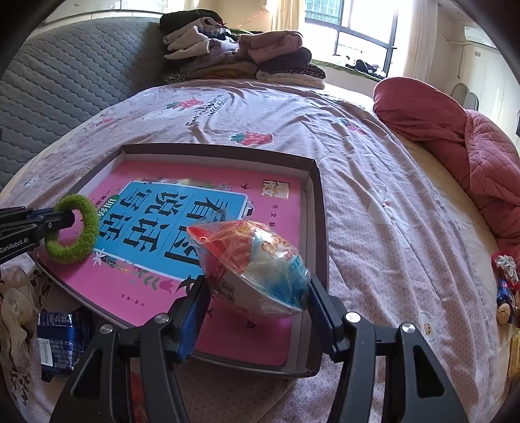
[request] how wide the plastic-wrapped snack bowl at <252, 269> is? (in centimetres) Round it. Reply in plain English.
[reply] The width of the plastic-wrapped snack bowl at <252, 269> is 5cm.
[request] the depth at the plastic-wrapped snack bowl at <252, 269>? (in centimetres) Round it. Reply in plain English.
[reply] From where the picture was taken, the plastic-wrapped snack bowl at <252, 269> is about 9cm away.
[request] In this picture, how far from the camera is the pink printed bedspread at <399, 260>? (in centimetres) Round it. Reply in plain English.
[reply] Measured from the camera, the pink printed bedspread at <399, 260> is 16cm away.
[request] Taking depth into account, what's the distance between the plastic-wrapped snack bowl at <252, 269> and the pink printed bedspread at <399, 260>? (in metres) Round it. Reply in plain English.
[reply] Measured in 3D, the distance from the plastic-wrapped snack bowl at <252, 269> to the pink printed bedspread at <399, 260> is 0.16m.
